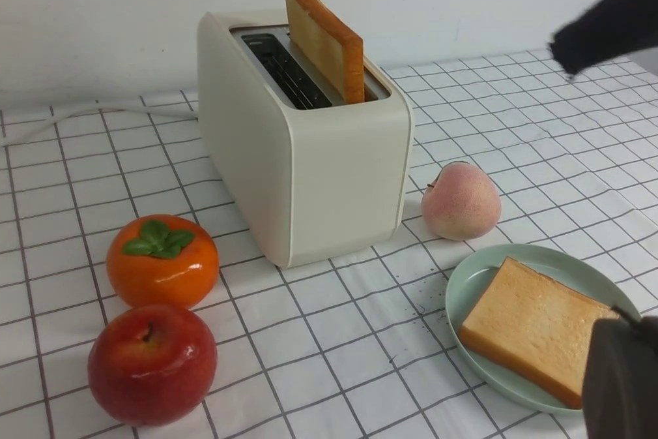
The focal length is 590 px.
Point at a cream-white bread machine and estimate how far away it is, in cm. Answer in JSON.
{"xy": [306, 118], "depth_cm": 44.1}
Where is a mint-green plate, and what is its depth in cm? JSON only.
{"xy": [473, 273], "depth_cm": 57.8}
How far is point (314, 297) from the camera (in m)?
0.523
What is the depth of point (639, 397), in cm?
8.9
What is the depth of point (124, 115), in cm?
68.7
